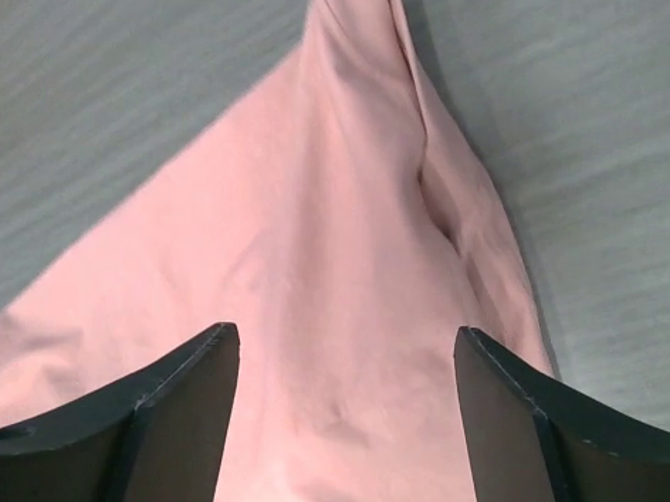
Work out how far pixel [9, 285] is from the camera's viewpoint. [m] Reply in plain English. The picture puts pixel [9, 285] at a depth of 0.403 metres.
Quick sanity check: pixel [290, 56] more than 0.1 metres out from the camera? Yes
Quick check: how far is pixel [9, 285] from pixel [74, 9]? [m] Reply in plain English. The distance from pixel [9, 285] to pixel [74, 9] is 0.198 metres.
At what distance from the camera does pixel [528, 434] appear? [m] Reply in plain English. Relative to the camera, pixel [528, 434] sits at a depth of 0.088 metres.
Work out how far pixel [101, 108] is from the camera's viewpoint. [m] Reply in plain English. From where the picture was taken, pixel [101, 108] is about 0.338 metres away.
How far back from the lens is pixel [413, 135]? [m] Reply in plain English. In camera coordinates, pixel [413, 135] has a depth of 0.220 metres.
